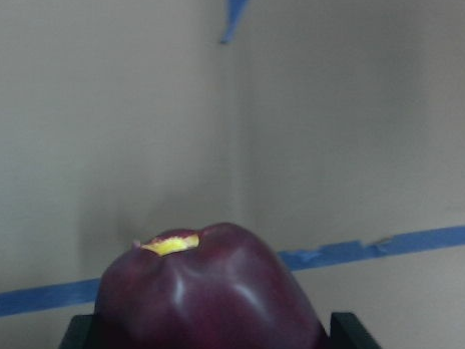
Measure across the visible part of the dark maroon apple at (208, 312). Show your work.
Actual size ≈ 6.8 cm
Edges: (95, 312), (314, 312)
Size in the image = 314 - 95 = 219 px
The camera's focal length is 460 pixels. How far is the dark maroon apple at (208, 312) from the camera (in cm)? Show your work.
Depth = focal length * actual size / size in the image = 460 * 6.8 / 219 = 14.3 cm
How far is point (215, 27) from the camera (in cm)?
19.2
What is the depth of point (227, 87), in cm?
19.4
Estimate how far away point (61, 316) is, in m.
0.187
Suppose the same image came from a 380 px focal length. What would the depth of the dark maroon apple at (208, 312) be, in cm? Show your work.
Depth = focal length * actual size / size in the image = 380 * 6.8 / 219 = 11.8 cm
